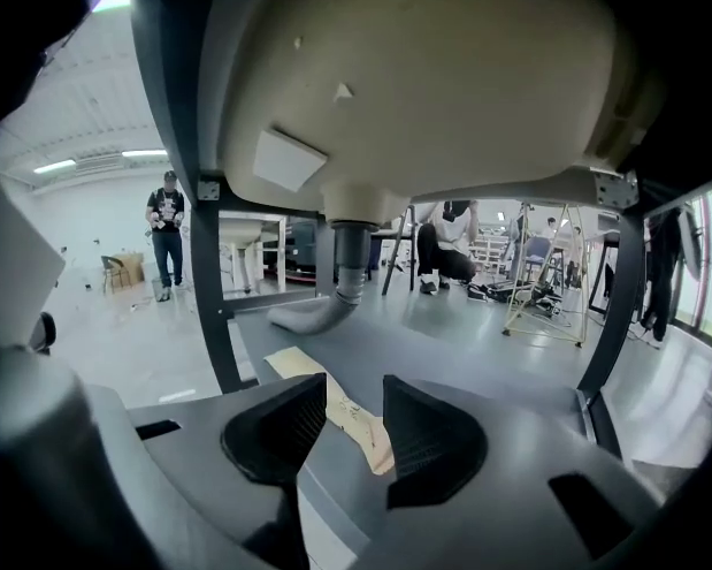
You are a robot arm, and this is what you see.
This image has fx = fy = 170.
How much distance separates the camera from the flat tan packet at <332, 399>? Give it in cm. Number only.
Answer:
16.9
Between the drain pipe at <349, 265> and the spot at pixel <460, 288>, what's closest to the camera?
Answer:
drain pipe at <349, 265>
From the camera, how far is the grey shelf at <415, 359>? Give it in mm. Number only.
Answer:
249
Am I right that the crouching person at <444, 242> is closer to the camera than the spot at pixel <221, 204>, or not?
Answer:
no
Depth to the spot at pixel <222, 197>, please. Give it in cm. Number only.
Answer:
31.0
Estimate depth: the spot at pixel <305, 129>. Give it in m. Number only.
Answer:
0.090
